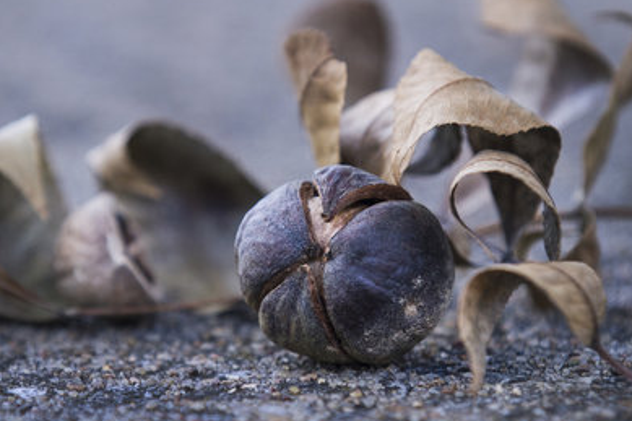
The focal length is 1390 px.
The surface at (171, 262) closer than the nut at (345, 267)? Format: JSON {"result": false}
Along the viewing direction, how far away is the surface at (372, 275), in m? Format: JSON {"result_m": 0.177}
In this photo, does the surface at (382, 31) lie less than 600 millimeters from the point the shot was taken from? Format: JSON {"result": true}
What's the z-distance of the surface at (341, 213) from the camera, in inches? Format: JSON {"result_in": 7.1}
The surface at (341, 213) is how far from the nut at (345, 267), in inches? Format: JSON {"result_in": 0.3}
